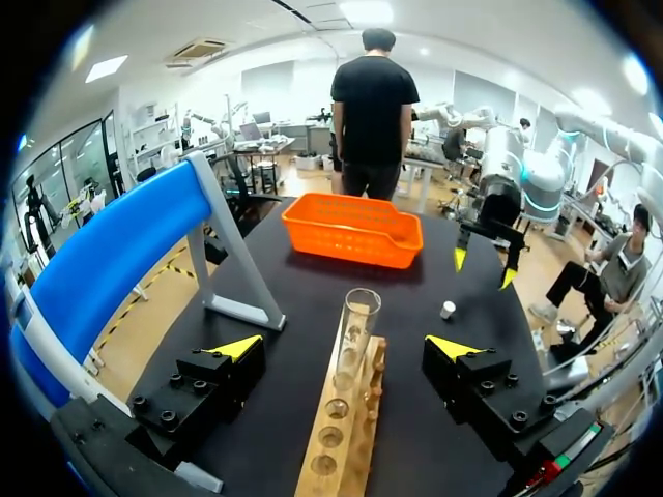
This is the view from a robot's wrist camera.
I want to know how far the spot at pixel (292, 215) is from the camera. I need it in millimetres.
Approximately 484 mm.
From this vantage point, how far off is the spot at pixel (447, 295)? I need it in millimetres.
Approximately 402 mm.
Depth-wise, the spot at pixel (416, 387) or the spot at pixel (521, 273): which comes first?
The spot at pixel (416, 387).
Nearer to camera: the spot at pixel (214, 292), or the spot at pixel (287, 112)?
The spot at pixel (214, 292).
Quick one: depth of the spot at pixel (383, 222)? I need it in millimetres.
Approximately 535 mm.
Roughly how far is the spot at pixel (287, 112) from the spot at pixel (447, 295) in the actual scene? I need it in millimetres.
Approximately 5736 mm.
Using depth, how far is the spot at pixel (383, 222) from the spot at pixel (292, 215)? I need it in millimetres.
Approximately 221 mm.
